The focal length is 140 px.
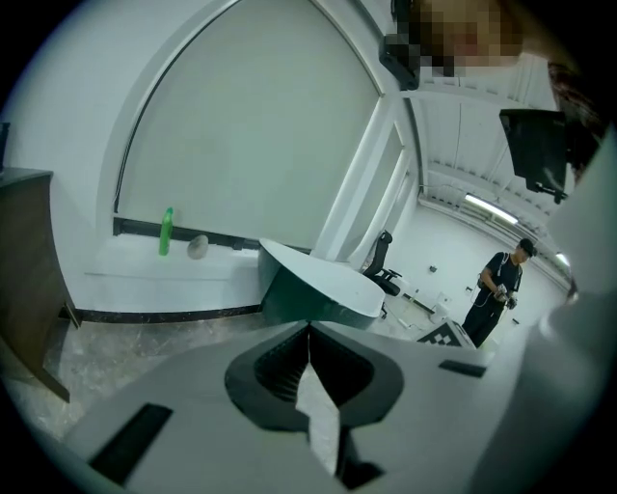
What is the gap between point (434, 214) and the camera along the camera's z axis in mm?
3256

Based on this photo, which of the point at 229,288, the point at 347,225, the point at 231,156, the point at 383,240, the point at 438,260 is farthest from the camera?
the point at 438,260

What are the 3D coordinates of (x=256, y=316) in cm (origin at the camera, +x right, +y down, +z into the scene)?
(-41.4, 53.7, 106.8)

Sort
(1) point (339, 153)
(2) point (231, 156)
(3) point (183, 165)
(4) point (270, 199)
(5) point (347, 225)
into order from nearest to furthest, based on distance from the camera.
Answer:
(3) point (183, 165) → (2) point (231, 156) → (4) point (270, 199) → (1) point (339, 153) → (5) point (347, 225)

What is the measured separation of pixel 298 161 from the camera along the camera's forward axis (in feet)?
3.168

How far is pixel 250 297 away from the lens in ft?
3.273

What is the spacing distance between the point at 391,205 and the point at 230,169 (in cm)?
226.2

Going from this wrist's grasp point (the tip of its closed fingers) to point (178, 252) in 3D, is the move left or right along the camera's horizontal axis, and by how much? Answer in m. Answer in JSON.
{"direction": "left", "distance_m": 0.726}

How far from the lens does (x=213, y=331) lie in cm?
76.8

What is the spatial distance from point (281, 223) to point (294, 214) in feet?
0.453

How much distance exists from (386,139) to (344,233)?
1225 millimetres

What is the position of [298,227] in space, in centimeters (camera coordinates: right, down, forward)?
(-9.1, -19.6, 125.7)

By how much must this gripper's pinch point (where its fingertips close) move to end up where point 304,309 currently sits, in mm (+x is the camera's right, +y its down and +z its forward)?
(-23, 143, 350)

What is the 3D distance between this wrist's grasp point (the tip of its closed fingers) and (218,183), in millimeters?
895

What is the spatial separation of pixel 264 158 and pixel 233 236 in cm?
56.6

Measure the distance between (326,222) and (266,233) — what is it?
0.667 m

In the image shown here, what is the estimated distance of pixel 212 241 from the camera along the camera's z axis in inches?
36.23

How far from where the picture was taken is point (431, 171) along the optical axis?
2221mm

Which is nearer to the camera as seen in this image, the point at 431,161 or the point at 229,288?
the point at 229,288

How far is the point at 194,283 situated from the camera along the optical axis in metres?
0.677

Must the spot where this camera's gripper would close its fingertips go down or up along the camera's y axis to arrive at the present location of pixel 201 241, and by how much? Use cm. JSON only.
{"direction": "up", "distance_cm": 9.8}

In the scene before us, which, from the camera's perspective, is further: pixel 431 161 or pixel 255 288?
pixel 431 161

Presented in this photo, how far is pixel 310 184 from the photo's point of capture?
1.138 metres

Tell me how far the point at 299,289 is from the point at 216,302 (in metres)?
0.713

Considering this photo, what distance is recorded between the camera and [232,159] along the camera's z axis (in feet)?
2.269

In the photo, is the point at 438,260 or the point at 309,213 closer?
the point at 309,213

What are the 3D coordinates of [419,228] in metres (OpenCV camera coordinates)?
(3.091, -0.600, 3.476)
